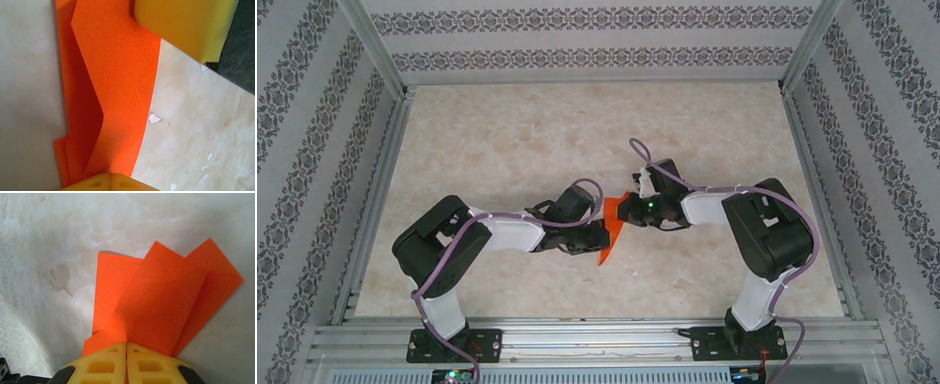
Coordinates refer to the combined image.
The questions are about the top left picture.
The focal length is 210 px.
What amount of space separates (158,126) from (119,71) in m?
0.042

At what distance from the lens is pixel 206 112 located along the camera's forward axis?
0.149 m

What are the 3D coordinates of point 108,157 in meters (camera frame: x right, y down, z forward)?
(-0.008, 0.026, 0.088)

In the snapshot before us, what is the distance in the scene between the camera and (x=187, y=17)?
6.8cm

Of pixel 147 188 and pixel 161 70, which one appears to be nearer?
pixel 147 188

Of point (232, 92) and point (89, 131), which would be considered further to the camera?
point (232, 92)

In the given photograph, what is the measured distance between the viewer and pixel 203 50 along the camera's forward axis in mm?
66

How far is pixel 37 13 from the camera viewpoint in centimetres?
6.2

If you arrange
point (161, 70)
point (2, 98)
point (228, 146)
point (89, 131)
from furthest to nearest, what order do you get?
point (228, 146), point (161, 70), point (89, 131), point (2, 98)

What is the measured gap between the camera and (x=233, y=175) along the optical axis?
0.210 m

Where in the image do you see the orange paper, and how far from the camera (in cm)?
[117,57], 8.4 cm

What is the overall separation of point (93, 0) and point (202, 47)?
1.54 inches

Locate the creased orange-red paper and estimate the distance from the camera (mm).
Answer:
(117,73), 86 mm

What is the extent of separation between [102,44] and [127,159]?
0.052m

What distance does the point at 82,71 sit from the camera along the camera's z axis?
0.075m

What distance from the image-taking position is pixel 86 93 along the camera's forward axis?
0.078 meters

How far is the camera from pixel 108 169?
0.292 ft

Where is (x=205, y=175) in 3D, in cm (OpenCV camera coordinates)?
(6.0, 6.2, 16.6)
